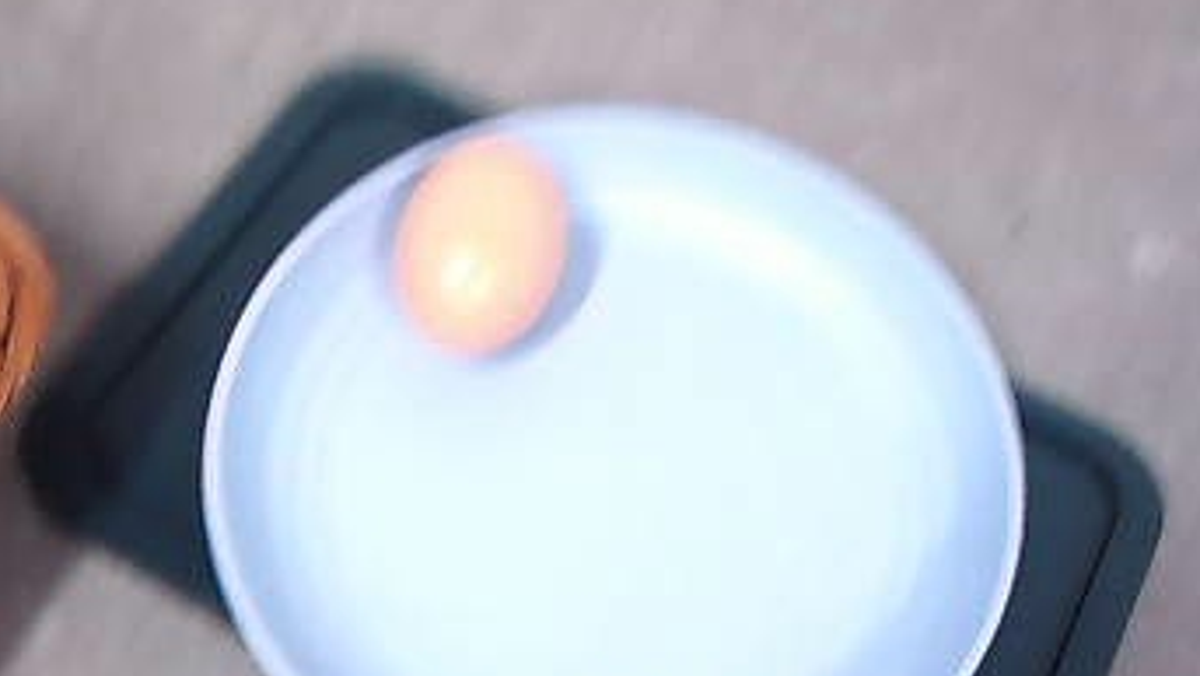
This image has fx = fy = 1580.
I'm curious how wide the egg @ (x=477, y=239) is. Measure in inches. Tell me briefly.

To fit around the egg @ (x=477, y=239), the fingers should spread 1.7 in.

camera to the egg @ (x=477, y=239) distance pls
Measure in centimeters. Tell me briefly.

The distance from the camera to the egg @ (x=477, y=239) is 39.5 cm.

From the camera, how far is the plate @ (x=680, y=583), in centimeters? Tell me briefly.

The plate @ (x=680, y=583) has a depth from the camera of 39.6 cm.

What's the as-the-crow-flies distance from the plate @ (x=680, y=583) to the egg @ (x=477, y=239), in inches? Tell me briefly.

Measured point to point, the plate @ (x=680, y=583) and the egg @ (x=477, y=239) are 3.9 in apart.

